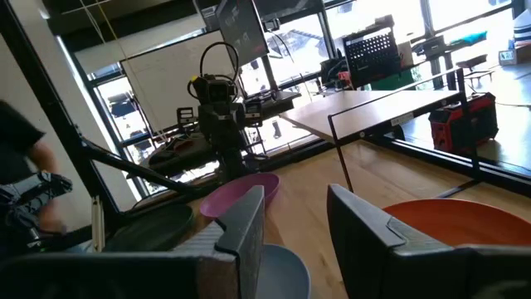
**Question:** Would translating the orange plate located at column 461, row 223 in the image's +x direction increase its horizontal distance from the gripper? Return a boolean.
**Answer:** true

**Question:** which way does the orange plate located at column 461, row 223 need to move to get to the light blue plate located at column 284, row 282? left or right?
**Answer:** left

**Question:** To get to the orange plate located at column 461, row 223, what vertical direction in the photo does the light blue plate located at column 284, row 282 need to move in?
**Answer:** up

